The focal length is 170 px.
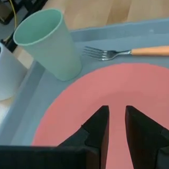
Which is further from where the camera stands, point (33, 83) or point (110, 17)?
point (110, 17)

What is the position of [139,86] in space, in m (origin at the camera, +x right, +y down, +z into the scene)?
(0.085, 0.003, 0.255)

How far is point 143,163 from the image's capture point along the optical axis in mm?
70

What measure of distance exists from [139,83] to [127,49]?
0.09 m

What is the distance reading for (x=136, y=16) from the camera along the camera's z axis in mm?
370

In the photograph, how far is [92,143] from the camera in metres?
0.06

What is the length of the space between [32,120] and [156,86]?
0.687ft

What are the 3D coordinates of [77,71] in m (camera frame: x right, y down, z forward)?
(-0.012, -0.024, 0.320)

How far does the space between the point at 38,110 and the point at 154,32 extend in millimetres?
257

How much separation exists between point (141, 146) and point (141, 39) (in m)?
0.28

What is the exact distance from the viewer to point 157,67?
0.812 feet

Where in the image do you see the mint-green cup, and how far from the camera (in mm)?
(48,41), 247 mm

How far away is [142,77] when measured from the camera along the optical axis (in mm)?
256

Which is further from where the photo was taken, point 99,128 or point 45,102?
point 45,102

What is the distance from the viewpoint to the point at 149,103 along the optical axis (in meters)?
0.24

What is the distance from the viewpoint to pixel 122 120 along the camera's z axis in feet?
0.78

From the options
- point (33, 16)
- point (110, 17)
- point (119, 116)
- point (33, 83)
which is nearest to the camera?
point (119, 116)

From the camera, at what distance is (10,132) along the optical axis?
28.9 cm
